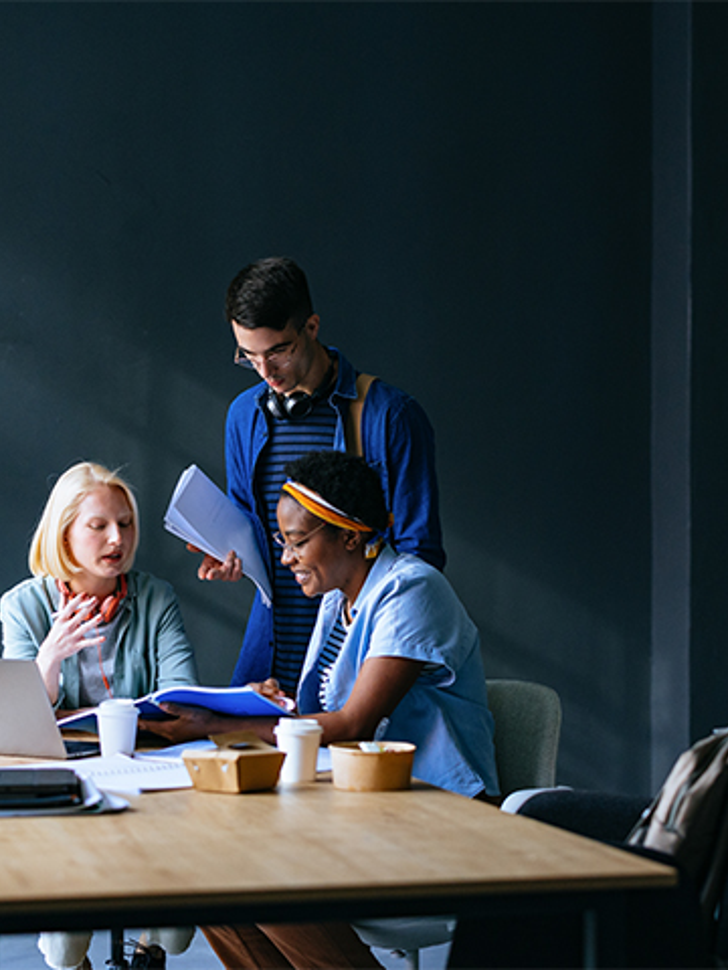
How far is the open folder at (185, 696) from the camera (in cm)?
211.7
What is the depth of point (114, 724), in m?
2.121
